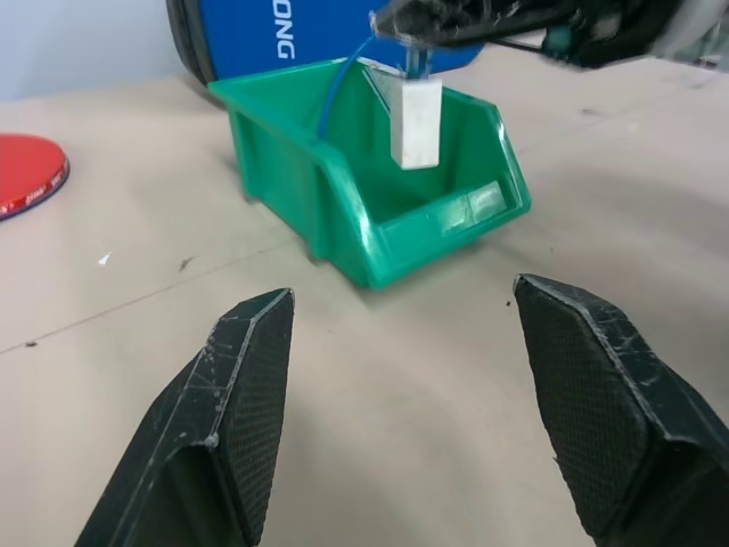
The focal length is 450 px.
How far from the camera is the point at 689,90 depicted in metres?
0.525

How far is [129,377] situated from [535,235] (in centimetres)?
24.1

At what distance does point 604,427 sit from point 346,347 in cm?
15.5

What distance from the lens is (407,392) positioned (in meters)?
0.192

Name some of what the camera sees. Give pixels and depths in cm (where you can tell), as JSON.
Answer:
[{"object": "white coupler", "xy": [417, 124], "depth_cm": 24.3}, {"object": "paddle", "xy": [26, 170]}, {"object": "bin", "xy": [341, 215], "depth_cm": 23.2}, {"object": "blue cable", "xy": [333, 94]}]

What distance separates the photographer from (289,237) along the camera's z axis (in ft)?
0.952

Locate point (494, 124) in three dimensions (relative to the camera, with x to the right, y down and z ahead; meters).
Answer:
(0.074, -0.085, 0.256)

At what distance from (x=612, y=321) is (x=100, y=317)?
243mm

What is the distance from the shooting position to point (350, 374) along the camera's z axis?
0.659ft

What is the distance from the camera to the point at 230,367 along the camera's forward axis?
6.7 centimetres

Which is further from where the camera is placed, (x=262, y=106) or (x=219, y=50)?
(x=219, y=50)

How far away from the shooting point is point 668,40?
17.5 centimetres

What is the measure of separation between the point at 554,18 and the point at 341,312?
16.1 cm

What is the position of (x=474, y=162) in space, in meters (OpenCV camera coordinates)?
(0.066, -0.067, 0.272)

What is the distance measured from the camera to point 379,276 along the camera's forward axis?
0.723 feet

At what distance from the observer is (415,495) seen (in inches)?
6.13

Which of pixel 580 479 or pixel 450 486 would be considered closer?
pixel 580 479
